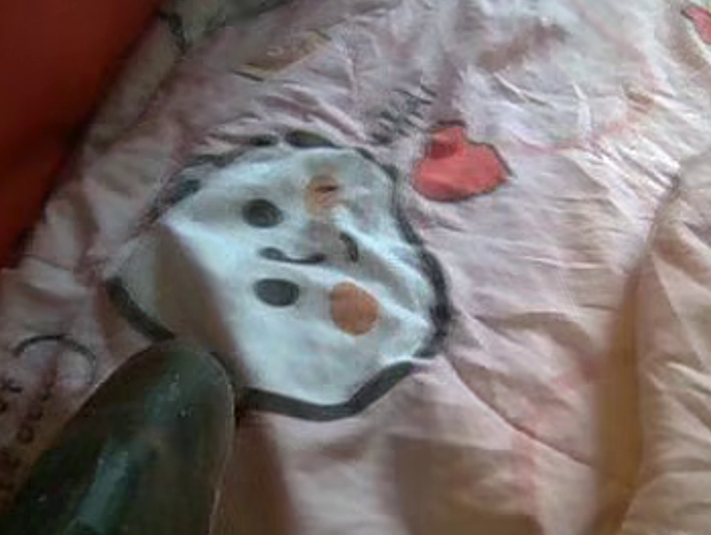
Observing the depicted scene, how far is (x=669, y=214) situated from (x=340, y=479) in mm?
201

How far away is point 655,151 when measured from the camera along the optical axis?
471 millimetres

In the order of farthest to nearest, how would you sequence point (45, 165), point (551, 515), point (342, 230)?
1. point (45, 165)
2. point (342, 230)
3. point (551, 515)

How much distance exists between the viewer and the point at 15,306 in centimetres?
44.5

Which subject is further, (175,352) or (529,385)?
(529,385)

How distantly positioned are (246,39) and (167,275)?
10.01 inches

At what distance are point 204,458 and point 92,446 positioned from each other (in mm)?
18

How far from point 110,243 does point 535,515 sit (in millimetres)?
269

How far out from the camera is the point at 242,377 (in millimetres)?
363

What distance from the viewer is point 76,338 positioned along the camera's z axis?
1.345 feet

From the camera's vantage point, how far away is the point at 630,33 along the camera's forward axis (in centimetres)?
56.5

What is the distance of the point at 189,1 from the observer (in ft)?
2.039

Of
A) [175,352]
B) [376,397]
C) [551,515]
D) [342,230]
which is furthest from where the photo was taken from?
[342,230]

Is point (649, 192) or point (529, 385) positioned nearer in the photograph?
point (529, 385)

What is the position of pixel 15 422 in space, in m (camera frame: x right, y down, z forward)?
(-0.165, 0.076, 0.409)

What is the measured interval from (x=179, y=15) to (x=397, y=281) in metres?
0.314

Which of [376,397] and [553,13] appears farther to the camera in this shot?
[553,13]

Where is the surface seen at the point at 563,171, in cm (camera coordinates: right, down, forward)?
(11.9, -5.4, 47.1)

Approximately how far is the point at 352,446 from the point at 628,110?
0.290 meters

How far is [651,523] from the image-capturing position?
0.936 feet

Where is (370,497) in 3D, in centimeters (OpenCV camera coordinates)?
(0.6, 9.8, 34.3)

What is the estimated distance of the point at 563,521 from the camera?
31.4 centimetres

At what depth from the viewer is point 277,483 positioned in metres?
0.340
